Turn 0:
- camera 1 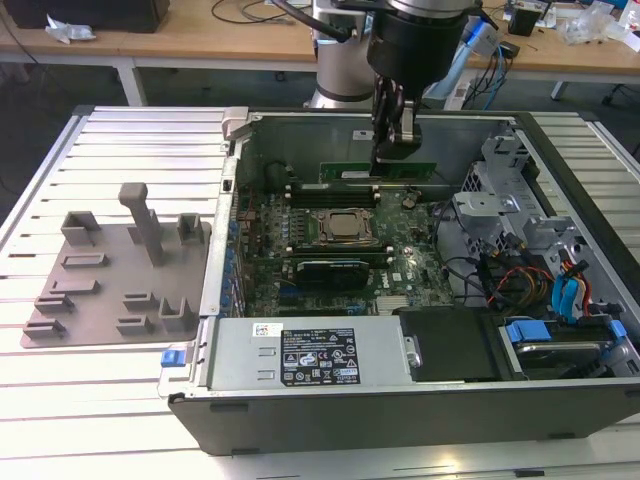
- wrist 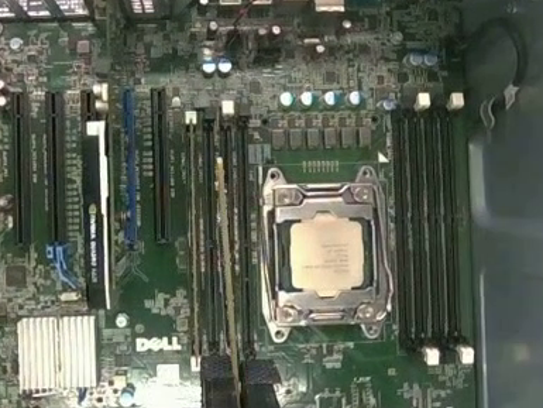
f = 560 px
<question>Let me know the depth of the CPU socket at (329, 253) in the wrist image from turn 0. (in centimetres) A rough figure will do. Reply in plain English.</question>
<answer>The CPU socket at (329, 253) in the wrist image from turn 0 sits about 34 cm away.</answer>
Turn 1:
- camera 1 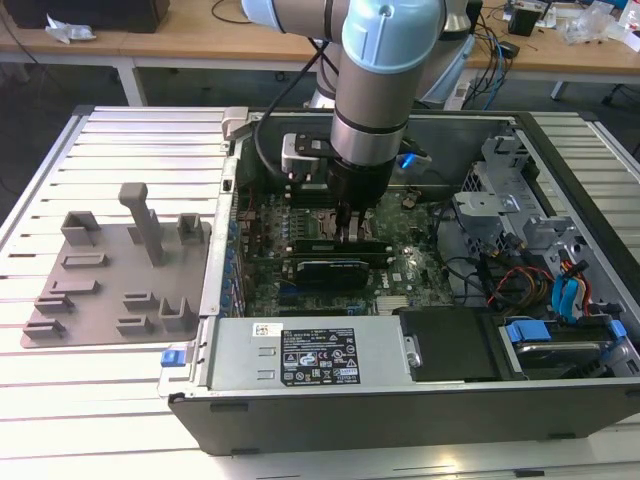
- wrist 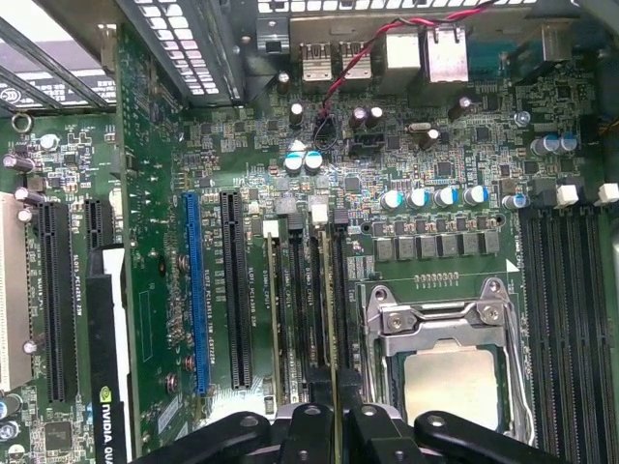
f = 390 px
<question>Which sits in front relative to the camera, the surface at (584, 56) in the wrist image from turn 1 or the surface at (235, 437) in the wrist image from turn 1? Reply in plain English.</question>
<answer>It looks like the surface at (235, 437) in the wrist image from turn 1 is nearer.</answer>
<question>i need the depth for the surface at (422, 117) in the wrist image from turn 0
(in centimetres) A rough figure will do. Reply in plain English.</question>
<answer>It's about 35 cm away.</answer>
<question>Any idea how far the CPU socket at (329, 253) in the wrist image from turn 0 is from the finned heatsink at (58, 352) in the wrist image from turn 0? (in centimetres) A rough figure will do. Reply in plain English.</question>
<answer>I get 17 cm.</answer>
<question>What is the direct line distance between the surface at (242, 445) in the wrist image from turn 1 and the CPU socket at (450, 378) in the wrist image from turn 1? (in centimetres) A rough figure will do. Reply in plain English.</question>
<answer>Just about 12 cm.</answer>
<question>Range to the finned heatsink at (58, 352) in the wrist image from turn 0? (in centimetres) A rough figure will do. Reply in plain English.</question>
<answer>Maybe 31 cm.</answer>
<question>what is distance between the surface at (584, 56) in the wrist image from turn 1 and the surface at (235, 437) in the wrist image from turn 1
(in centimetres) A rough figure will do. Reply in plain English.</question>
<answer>About 23 cm, straight-line.</answer>
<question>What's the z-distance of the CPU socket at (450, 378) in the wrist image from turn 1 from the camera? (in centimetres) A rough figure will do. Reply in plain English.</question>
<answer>It's 18 cm away.</answer>
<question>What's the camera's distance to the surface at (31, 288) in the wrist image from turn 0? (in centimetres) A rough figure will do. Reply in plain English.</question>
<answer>Roughly 32 cm from the viewpoint.</answer>
